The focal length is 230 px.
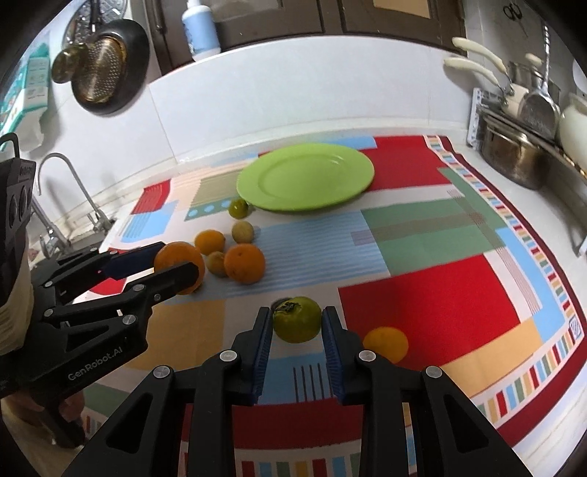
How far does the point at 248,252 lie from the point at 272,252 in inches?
1.77

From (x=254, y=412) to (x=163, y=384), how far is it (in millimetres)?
122

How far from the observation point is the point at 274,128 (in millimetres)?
409

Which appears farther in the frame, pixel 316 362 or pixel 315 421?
pixel 316 362

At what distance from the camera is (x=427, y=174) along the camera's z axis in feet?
1.08

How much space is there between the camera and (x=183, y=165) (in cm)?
42.3

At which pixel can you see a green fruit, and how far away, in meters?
(296,319), 0.109 meters

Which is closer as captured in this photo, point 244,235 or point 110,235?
point 244,235

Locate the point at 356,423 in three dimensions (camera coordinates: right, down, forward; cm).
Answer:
(4.4, 12.5, 12.7)

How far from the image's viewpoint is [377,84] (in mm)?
342

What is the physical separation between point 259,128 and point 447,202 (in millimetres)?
370

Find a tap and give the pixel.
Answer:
(98, 218)

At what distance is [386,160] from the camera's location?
1.210 ft

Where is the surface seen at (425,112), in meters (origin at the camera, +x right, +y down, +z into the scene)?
(0.292, -0.318, 0.381)

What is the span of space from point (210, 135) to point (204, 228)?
0.760 feet

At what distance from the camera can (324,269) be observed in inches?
8.98

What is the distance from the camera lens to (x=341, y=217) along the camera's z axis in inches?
10.99

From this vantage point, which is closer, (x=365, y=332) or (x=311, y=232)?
(x=365, y=332)

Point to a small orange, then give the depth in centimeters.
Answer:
(387, 344), 14.2 centimeters

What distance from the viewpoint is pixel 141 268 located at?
0.14 meters
